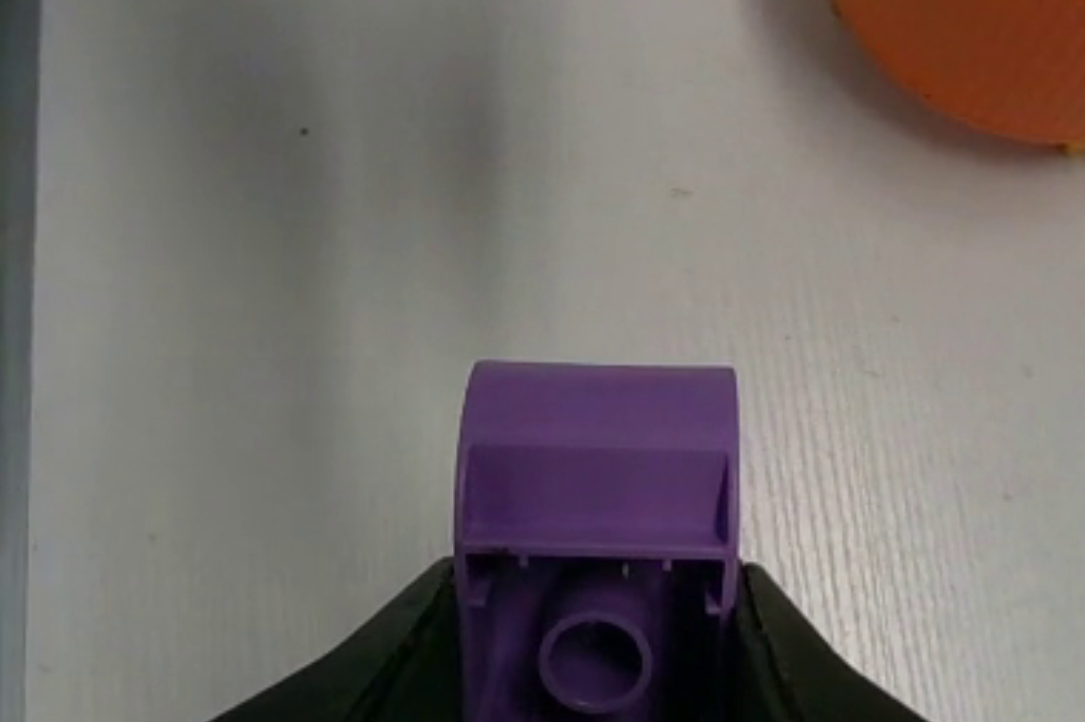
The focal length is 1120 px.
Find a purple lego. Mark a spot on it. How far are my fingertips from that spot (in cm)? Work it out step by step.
Where the fingertips would meet: at (601, 589), depth: about 14.9 cm
Purple lego: at (595, 469), depth: about 12.4 cm
Ahead = object depth - fingertip depth = 12.4 - 14.9 = -2.5 cm
Right of the fingertips: about 0.0 cm
Down from the fingertips: about -1.6 cm
Distance = sqrt(ahead^2 + right^2 + down^2) = sqrt((-2.5)^2 + 0.0^2 + (-1.6)^2) = 3.0 cm
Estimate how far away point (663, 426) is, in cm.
12.7
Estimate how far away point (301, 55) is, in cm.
36.4
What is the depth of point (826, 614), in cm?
33.0
